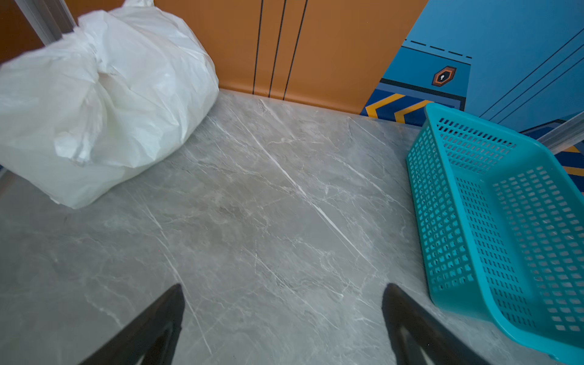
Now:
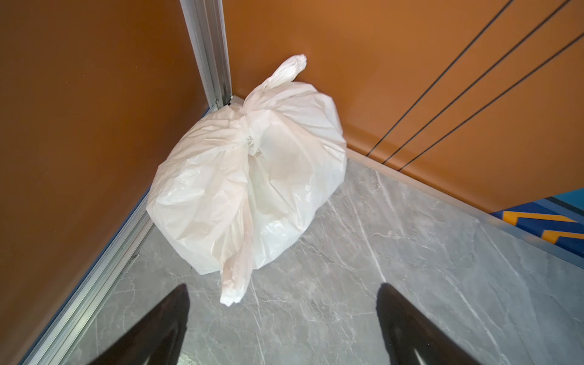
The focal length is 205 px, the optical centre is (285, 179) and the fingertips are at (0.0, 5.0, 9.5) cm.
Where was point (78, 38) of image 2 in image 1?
out of view
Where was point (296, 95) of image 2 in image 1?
[140, 12]
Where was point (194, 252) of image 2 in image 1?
[31, 150]
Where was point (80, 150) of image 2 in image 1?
out of view
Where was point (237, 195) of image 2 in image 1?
[79, 88]
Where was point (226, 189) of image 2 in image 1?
[63, 83]
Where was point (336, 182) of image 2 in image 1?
[204, 83]
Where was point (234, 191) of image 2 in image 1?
[76, 84]
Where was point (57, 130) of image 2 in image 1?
out of view
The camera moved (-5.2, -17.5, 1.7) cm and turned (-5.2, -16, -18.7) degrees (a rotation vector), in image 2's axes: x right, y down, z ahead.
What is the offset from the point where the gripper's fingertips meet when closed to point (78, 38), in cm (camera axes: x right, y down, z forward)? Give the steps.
Match in image 1: out of view, so can't triangulate
Depth ≈ 18.4 cm
Right of the camera ≈ -18.7 cm
Down from the camera ≈ -11.9 cm
From the fingertips = (right, down, depth) − fingertips = (-18.7, -11.9, 18.4) − (0.0, 5.0, 9.5) = (-18.7, -16.9, 8.9) cm
Between the fingers? no
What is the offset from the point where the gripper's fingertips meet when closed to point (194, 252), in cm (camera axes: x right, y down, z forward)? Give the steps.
Match in image 1: (31, 150)
Lens distortion: small
With the camera's turn undone = (31, 150) rotated by (5.2, 16, 18.7) degrees = (155, 84)
Parallax in y = 84 − 252 = -168 px
Pixels from centre = 84 − 179 = -95 px
Depth = (focal length × move down − pixels from centre × move ahead) ÷ parallax = (205 × (-17.5) − (-95) × 1.7) ÷ (-168) = (-3587.5 − (-161.5)) ÷ (-168) = -3426 ÷ (-168) = 20.4 cm
Right of the camera ≈ -9.1 cm
Down from the camera ≈ 6.8 cm
From the fingertips = (right, down, depth) − fingertips = (-9.1, 6.8, 20.4) − (0.0, 5.0, 9.5) = (-9.1, 1.8, 10.9) cm
Between the fingers? no
